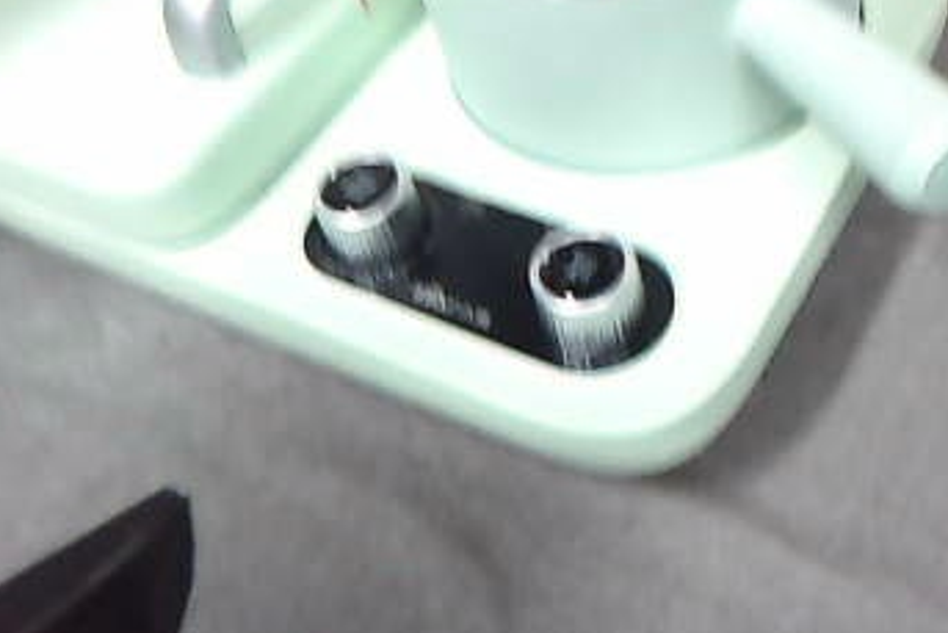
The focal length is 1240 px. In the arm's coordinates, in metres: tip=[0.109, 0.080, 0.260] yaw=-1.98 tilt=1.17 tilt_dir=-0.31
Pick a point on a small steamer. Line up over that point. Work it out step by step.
Small steamer: at (595, 62)
Going straight down, the gripper lands: below the image
Error right in the image ≈ -0.021 m
Error up in the image ≈ 0.236 m
Image right, in the arm's axes = (cos(yaw), sin(yaw)) = (cos(-1.98), sin(-1.98)) = (-0.398, -0.917)
Image up, in the arm's axes = (-sin(yaw), cos(yaw)) = (0.917, -0.398)
Move = error right × image right + error up × image up = -0.021 × (-0.398, -0.917) + 0.236 × (0.917, -0.398) = (0.225, -0.075) m
Target = tip + move = (0.109, 0.080) + (0.225, -0.075) = (0.334, 0.005) m
Distance to move = √(0.225² + (-0.075)²) = 0.237 m
Lined up already (within 0.02 m)? 0.237 ≥ 0.02, so no
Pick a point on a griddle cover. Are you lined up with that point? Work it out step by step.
Griddle cover: at (109, 9)
Going straight down, the gripper lands: below the image
Error right in the image ≈ -0.206 m
Error up in the image ≈ 0.322 m
Image right, in the arm's axes = (cos(yaw), sin(yaw)) = (cos(-1.98), sin(-1.98)) = (-0.398, -0.917)
Image up, in the arm's axes = (-sin(yaw), cos(yaw)) = (0.917, -0.398)
Move = error right × image right + error up × image up = -0.206 × (-0.398, -0.917) + 0.322 × (0.917, -0.398) = (0.377, 0.061) m
Target = tip + move = (0.109, 0.080) + (0.377, 0.061) = (0.486, 0.141) m
Distance to move = √(0.377² + 0.061²) = 0.382 m
Lined up (within 0.02 m)? 0.382 ≥ 0.02, so no
